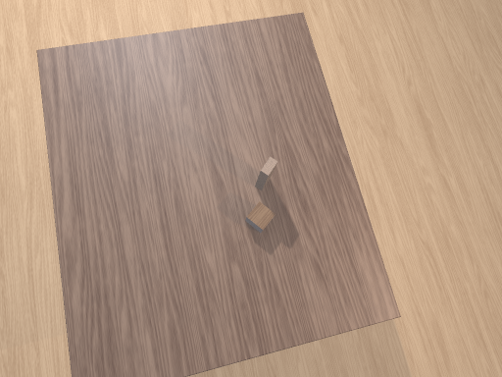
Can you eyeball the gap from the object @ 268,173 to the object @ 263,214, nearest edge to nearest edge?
1.6 inches
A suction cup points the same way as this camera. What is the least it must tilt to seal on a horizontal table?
16 deg
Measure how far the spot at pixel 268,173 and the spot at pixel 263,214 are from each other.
4.6 inches
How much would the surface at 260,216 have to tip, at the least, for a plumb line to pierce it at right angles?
0 deg
